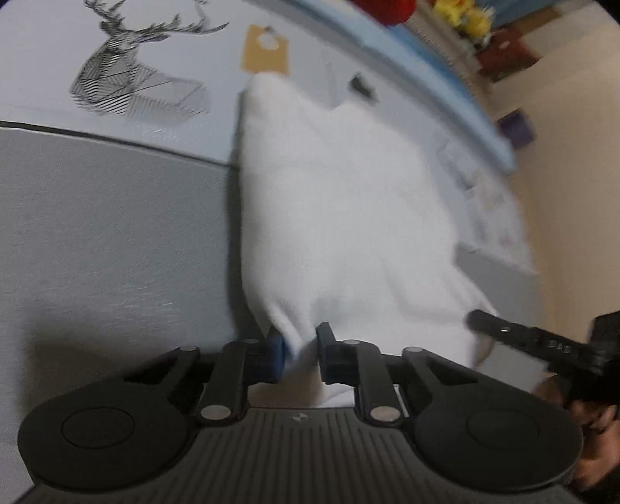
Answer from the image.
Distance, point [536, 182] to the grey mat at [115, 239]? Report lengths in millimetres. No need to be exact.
1778 mm
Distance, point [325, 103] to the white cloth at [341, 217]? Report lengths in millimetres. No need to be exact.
191 mm
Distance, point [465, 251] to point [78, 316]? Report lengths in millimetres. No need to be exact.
507 mm
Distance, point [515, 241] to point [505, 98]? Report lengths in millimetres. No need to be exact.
1070 mm
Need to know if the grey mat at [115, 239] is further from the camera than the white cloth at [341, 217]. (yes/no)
no
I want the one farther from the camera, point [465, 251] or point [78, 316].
point [465, 251]
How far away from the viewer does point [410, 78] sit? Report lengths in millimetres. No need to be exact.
557 mm
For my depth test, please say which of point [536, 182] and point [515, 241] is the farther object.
point [536, 182]
